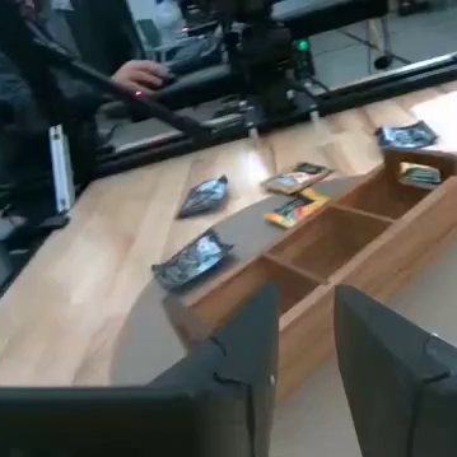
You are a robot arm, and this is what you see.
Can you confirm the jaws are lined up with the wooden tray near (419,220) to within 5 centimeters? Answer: No
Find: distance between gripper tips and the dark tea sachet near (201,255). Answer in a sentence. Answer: It's 30.1 centimeters.
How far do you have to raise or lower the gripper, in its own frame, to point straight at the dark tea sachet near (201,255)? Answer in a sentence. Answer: Go 10.7 centimeters down.
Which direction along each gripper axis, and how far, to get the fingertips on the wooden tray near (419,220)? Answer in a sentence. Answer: You'd move 10.0 centimeters right, 4.5 centimeters down and 19.5 centimeters forward.
